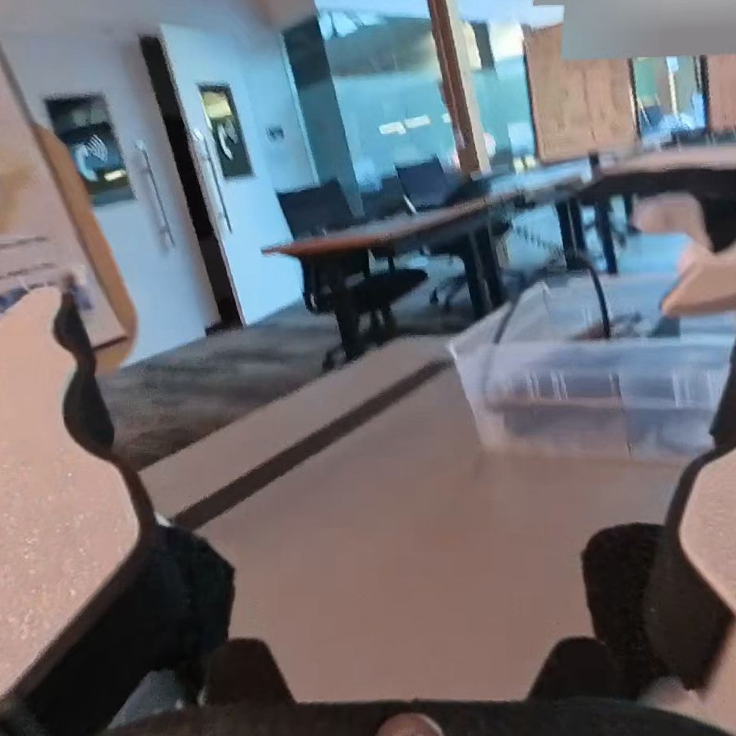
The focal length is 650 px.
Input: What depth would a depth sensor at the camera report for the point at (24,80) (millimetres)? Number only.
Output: 4426
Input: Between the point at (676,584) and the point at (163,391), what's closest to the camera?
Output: point at (676,584)
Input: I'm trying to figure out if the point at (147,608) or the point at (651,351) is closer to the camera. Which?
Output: point at (147,608)
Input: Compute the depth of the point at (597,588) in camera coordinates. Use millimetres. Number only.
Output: 347
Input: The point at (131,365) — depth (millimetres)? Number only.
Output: 5081
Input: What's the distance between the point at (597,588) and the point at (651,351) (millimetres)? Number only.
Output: 182
